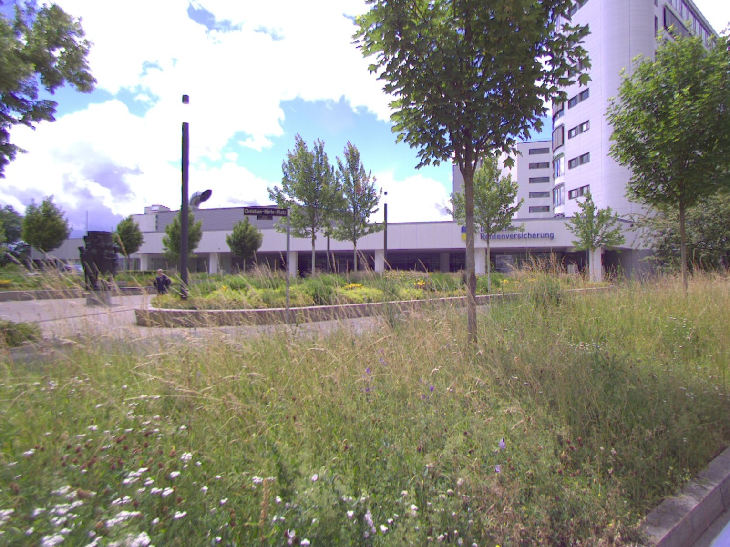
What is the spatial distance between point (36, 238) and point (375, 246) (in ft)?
86.9

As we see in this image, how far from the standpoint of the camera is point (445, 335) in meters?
6.67

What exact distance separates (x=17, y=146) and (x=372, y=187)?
47.3 feet

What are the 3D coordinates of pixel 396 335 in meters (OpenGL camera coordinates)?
(0.48, -0.88, -6.93)

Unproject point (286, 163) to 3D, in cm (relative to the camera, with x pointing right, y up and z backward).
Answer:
(-344, 468, -2088)

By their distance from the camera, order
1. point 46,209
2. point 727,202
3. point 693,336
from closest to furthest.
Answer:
point 693,336
point 727,202
point 46,209

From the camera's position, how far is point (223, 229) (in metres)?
52.0

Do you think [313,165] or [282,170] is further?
[282,170]

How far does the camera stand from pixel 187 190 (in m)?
13.8

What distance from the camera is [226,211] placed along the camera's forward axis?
2466 inches

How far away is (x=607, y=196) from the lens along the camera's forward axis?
149 feet

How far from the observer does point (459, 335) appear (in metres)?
6.88

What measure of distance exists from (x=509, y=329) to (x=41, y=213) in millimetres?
34496

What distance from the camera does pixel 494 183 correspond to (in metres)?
22.0

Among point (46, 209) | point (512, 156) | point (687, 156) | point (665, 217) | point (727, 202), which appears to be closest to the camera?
point (512, 156)

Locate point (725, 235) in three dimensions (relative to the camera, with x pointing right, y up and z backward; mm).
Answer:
(13866, 1417, -17646)

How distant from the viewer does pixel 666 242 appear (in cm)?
1872

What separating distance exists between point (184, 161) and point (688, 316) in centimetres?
1262

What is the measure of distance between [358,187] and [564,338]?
57.4 feet

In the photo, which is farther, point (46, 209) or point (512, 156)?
point (46, 209)

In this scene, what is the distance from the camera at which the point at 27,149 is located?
12.0 m

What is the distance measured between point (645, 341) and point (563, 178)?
51.7 meters

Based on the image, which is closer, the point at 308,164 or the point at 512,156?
the point at 512,156
